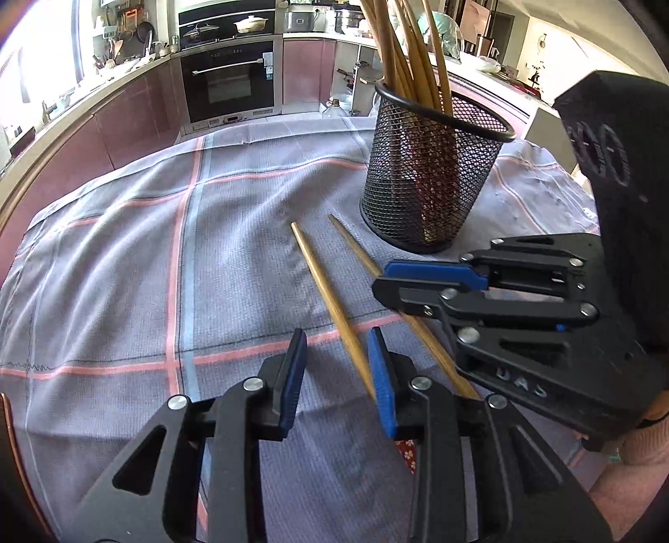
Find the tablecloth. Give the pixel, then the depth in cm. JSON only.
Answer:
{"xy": [125, 272], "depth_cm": 13.4}

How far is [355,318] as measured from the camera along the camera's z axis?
0.138 m

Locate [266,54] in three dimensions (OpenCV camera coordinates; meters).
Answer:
(-0.557, -1.705, 1.444)

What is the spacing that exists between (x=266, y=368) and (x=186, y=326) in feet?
0.221

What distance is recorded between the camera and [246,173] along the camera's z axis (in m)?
0.202

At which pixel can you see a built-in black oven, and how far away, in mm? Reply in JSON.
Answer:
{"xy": [228, 84], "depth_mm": 1550}

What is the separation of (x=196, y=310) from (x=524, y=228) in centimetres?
28.3

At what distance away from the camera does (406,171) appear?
0.434 feet

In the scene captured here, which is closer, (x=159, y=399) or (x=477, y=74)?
(x=159, y=399)

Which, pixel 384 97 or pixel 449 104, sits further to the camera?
pixel 449 104

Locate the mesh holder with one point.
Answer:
(430, 183)

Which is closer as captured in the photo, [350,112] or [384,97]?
[384,97]

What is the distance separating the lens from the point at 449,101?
5.47 inches

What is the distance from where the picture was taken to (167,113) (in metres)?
1.315

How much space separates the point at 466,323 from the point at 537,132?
2.561 ft

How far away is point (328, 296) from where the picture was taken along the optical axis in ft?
0.465

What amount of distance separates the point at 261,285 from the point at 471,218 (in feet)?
0.585

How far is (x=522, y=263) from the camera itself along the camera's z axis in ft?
0.337

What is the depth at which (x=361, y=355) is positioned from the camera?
0.124 m

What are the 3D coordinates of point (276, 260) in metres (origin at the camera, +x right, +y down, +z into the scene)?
(-0.037, -0.006, 0.153)
